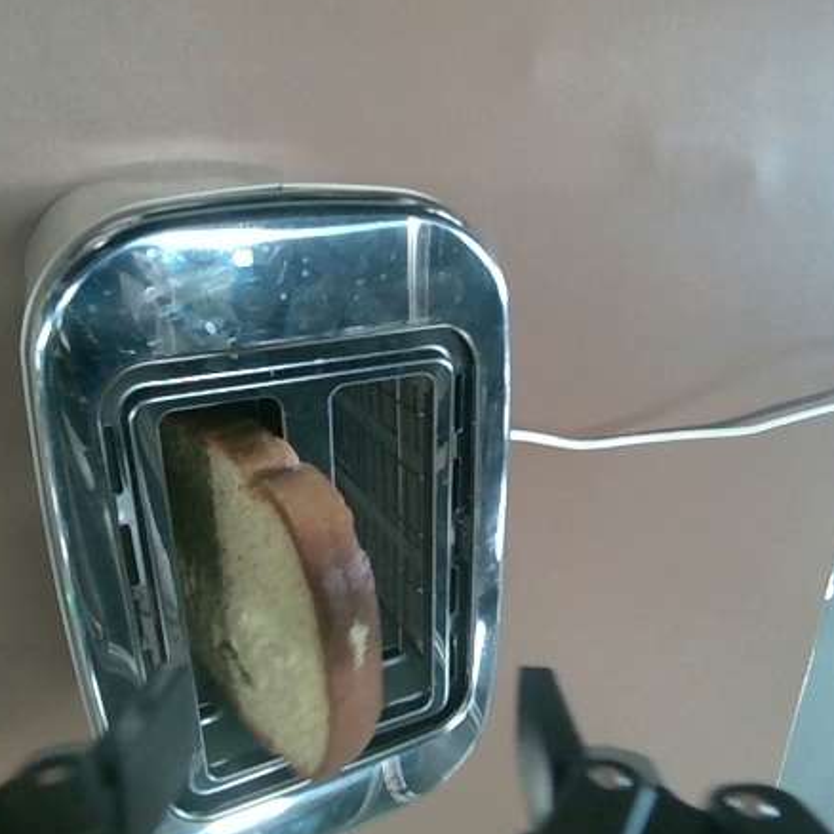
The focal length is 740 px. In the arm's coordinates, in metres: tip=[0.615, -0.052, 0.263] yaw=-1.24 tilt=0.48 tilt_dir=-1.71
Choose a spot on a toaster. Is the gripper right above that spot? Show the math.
Toaster: pixel (332, 313)
Going straight down, the gripper lands at: (316, 626)
Gap right in the image ≈ 0.026 m
Gap up in the image ≈ 0.072 m
Image right, in the arm's axes = (cos(yaw), sin(yaw)) = (cos(-1.24), sin(-1.24)) = (0.325, -0.946)
Image up, in the arm's axes = (-sin(yaw), cos(yaw)) = (0.946, 0.325)
Move = gap right × image right + gap up × image up = 0.026 × (0.325, -0.946) + 0.072 × (0.946, 0.325) = (0.077, -0.001) m
New position = tip + move = (0.615, -0.052) + (0.077, -0.001) = (0.692, -0.053) m
Distance to move = √(0.077² + (-0.001)²) = 0.077 m
Lined up (within 0.02 m)? 0.077 ≥ 0.02, so no
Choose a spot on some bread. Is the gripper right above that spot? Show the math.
Bread: pixel (273, 560)
Going straight down, the gripper lands at: (316, 626)
Gap right in the image ≈ -0.006 m
Gap up in the image ≈ 0.011 m
Image right, in the arm's axes = (cos(yaw), sin(yaw)) = (cos(-1.24), sin(-1.24)) = (0.325, -0.946)
Image up, in the arm's axes = (-sin(yaw), cos(yaw)) = (0.946, 0.325)
Move = gap right × image right + gap up × image up = -0.006 × (0.325, -0.946) + 0.011 × (0.946, 0.325) = (0.008, 0.009) m
New position = tip + move = (0.615, -0.052) + (0.008, 0.009) = (0.623, -0.043) m
Distance to move = √(0.008² + 0.009²) = 0.012 m
Lined up (within 0.02 m)? 0.012 < 0.02, so yes
